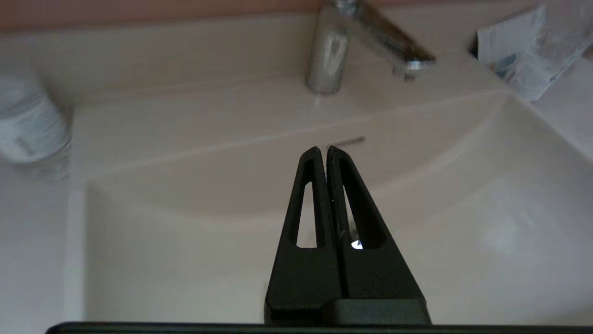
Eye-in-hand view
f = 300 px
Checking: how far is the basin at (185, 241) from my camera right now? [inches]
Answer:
approximately 14.3 in
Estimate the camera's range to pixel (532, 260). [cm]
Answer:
approximately 38.5 cm
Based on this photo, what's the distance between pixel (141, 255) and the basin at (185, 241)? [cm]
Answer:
approximately 5.7 cm
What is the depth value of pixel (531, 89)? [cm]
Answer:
approximately 46.1 cm
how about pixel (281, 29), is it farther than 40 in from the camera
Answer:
no
